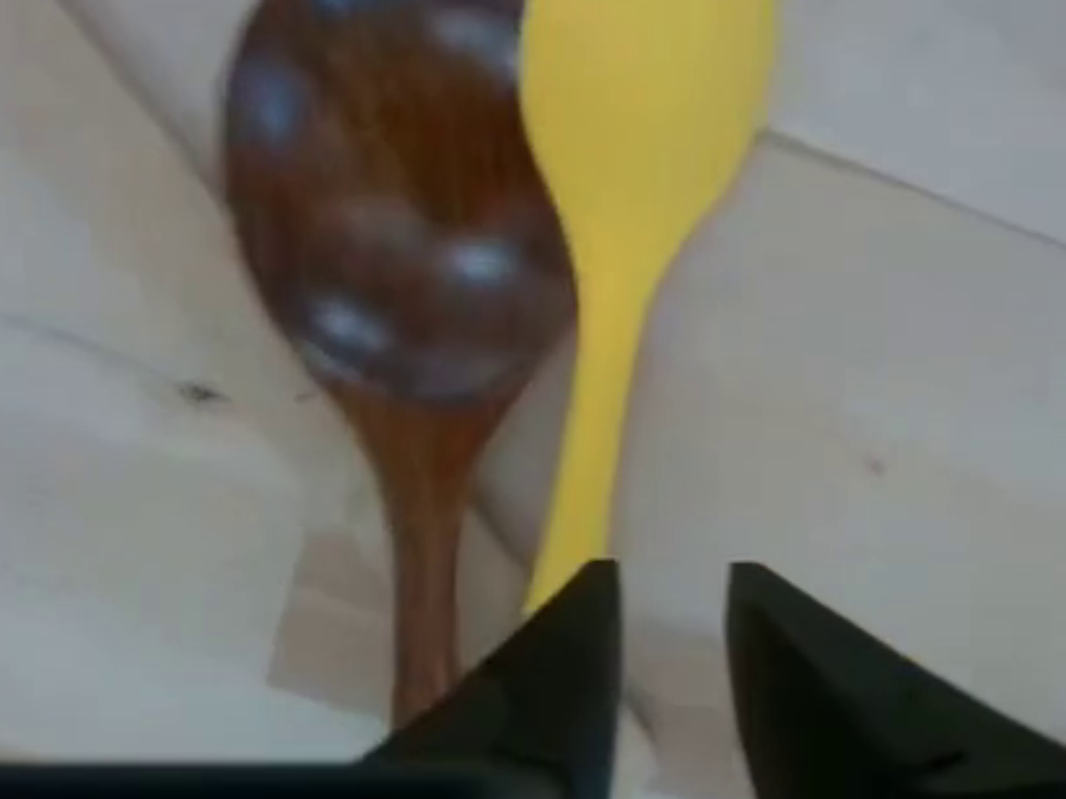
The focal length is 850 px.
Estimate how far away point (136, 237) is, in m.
0.14
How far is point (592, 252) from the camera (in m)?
0.13
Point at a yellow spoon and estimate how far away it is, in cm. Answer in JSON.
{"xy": [644, 50], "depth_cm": 12.8}
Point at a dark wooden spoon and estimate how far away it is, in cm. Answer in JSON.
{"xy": [403, 250], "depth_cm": 13.1}
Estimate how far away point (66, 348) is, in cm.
15.0
